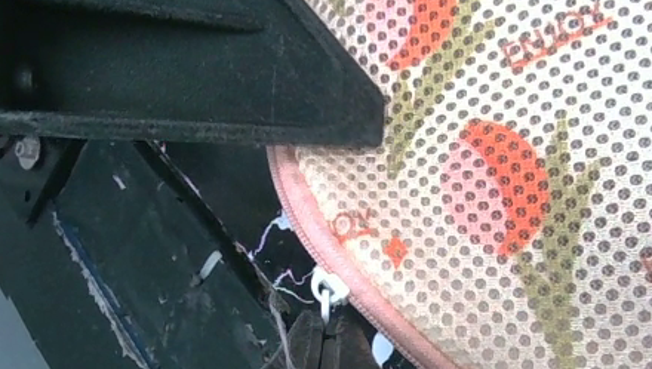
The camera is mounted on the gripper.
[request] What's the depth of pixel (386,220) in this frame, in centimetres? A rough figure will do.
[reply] 14 centimetres.
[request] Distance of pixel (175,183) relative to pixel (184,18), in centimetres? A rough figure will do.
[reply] 17 centimetres.
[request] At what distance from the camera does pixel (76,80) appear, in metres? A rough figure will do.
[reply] 0.12 metres.
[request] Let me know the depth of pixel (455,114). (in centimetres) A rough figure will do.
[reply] 14 centimetres.
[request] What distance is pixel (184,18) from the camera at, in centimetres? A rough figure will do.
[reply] 13 centimetres.
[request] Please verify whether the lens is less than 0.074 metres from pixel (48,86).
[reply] No.
